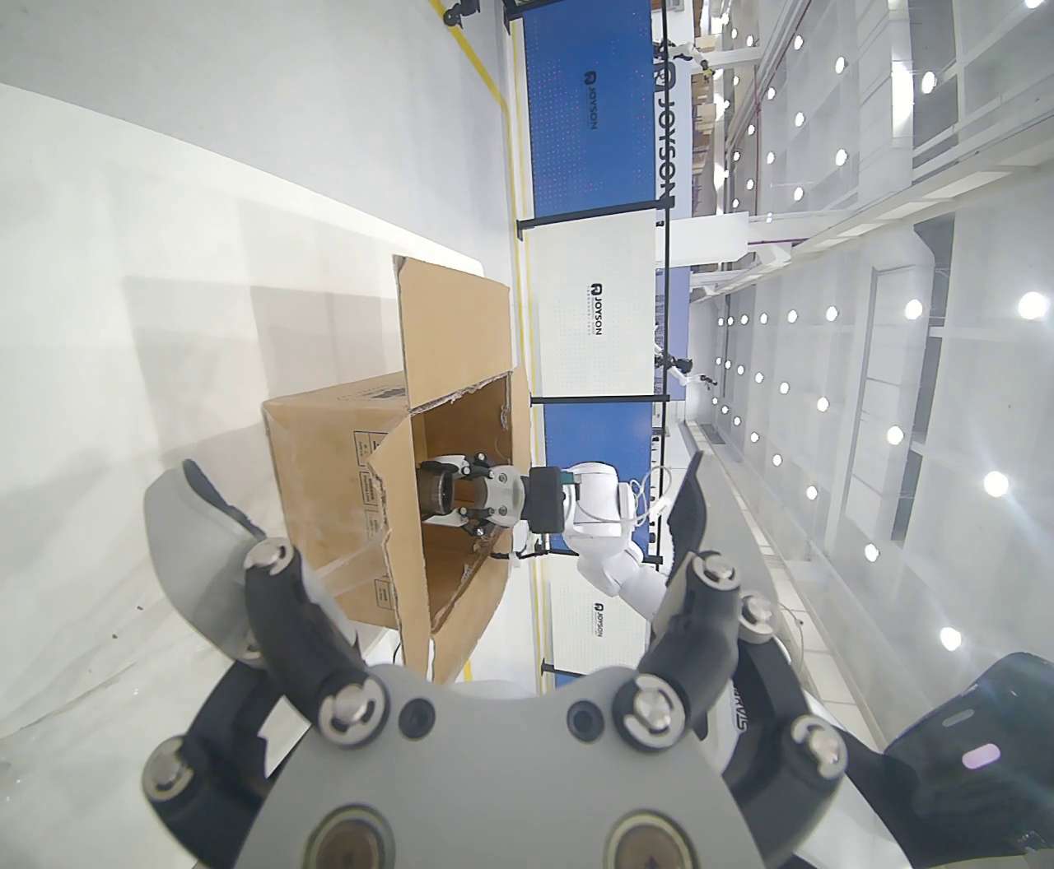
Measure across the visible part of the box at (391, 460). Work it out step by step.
True size ≈ 35.2 cm
Opposite edges: (359, 621), (430, 265)
Apparent size = sqrt((430 - 359)^2 + (621 - 265)^2) = 363 px
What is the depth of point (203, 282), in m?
0.311
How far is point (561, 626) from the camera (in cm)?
403.1
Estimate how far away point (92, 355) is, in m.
0.241
